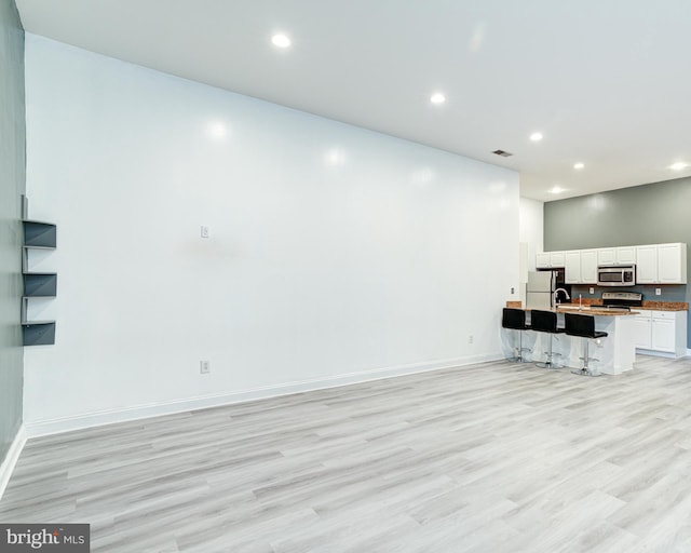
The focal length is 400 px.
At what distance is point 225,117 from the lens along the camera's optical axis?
4.14 meters

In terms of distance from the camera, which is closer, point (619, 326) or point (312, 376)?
point (312, 376)

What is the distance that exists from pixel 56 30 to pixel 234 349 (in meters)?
3.09

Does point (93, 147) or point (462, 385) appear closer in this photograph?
point (93, 147)

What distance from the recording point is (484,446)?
3049 mm

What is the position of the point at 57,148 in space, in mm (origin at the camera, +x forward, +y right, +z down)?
(3320, -2380, -1058)

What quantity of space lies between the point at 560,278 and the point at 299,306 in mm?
6429

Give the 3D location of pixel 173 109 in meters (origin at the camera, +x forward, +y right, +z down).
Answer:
(3.86, -1.66, -1.60)

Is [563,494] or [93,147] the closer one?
[563,494]

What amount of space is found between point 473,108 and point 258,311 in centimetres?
328

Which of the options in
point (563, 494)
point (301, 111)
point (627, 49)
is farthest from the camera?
point (301, 111)

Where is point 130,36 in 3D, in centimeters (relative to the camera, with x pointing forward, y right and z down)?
(325, -174, -194)

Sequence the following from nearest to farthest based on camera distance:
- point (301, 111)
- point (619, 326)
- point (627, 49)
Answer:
1. point (627, 49)
2. point (301, 111)
3. point (619, 326)

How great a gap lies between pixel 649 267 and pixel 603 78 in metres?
4.88

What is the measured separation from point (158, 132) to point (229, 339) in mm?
2106

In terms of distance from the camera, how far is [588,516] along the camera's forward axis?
2.13m

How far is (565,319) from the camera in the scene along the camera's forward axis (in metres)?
6.02

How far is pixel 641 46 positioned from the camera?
329 centimetres

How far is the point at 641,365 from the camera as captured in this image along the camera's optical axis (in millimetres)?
6223

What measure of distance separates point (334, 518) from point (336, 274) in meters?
3.04

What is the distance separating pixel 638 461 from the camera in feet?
9.22

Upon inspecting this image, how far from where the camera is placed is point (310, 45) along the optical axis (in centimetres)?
336

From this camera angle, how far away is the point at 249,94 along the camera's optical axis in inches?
167
